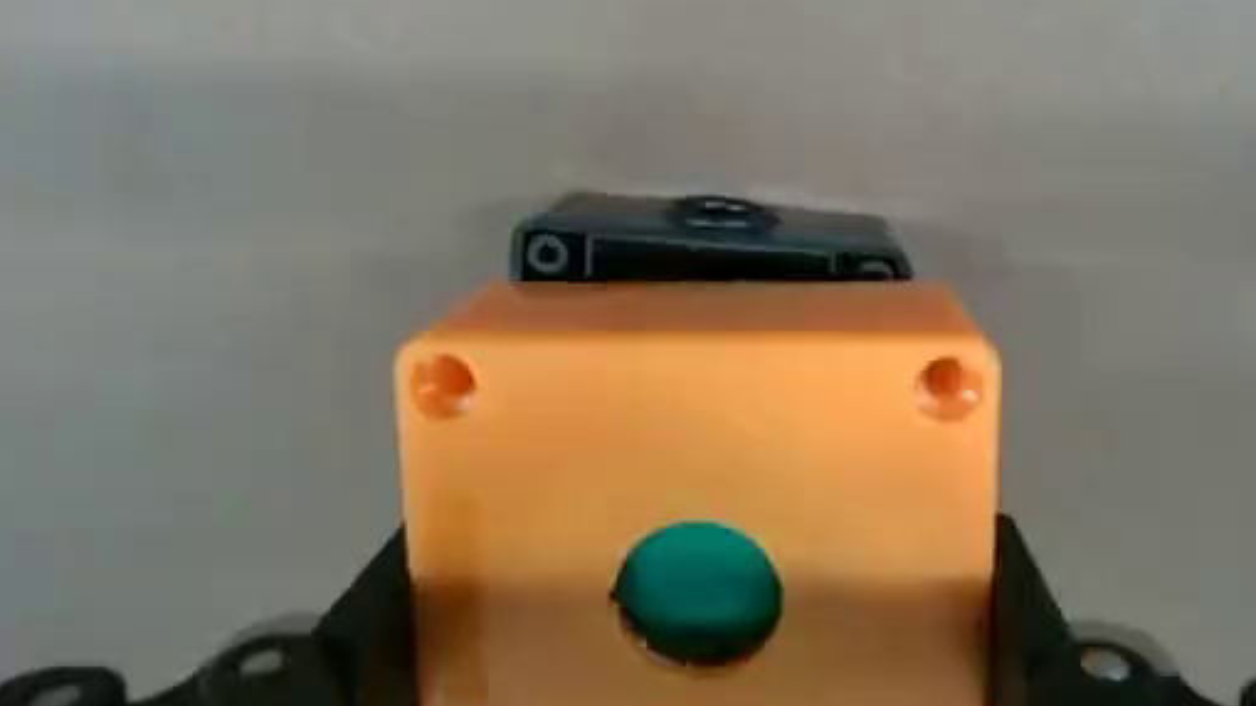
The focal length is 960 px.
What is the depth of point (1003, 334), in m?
0.20
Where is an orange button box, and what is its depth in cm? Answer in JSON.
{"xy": [699, 460], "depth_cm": 12.2}
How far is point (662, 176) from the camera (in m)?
0.20
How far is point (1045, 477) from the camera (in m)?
0.21
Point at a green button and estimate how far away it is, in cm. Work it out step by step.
Location: (699, 586)
Endpoints: (627, 557), (773, 630)
Apparent size = √((773 − 627)² + (630 − 557)²) = 163 px
Actual size ≈ 2.2 cm
Distance = focal length × actual size ÷ apparent size = 960 × 2.2 ÷ 163 = 13.0 cm
